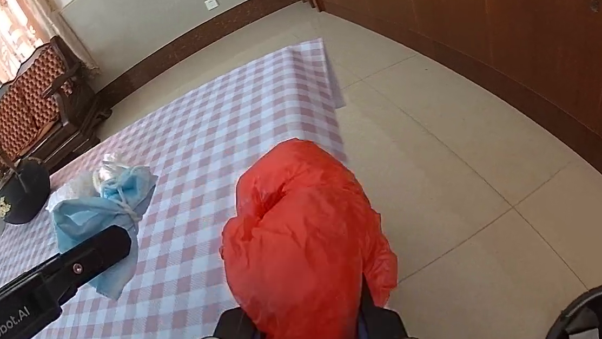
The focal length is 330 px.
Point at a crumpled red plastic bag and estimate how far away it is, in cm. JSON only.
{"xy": [304, 257], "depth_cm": 9.2}
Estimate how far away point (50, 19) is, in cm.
170.0
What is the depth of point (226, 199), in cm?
28.3
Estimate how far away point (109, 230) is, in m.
0.153
